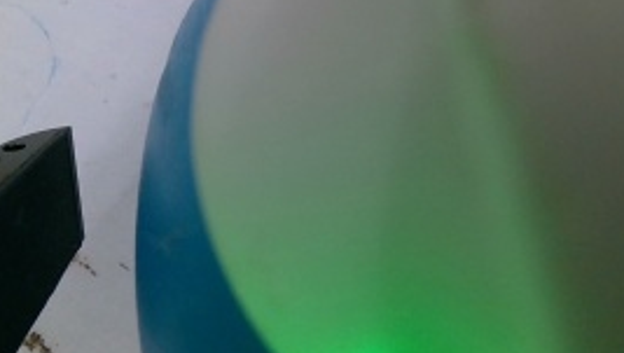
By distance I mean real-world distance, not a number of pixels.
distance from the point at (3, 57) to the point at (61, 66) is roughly 3 cm
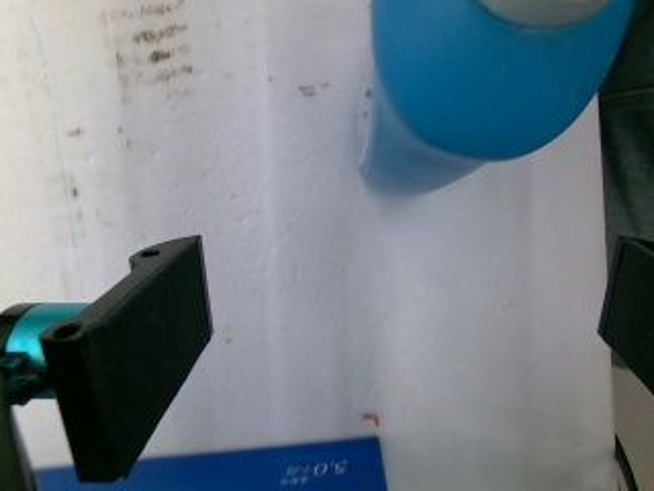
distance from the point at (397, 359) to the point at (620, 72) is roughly 27 cm
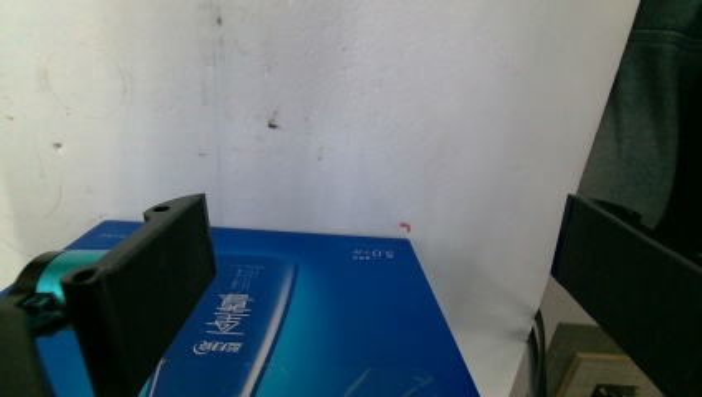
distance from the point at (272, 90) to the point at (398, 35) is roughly 10 cm
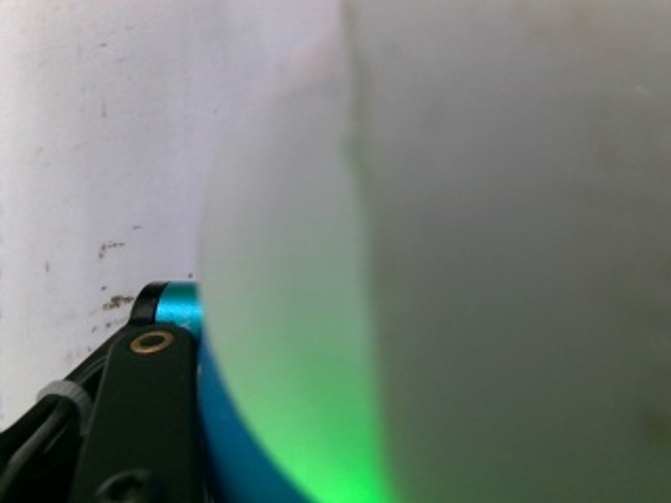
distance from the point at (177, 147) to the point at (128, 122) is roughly 4 cm
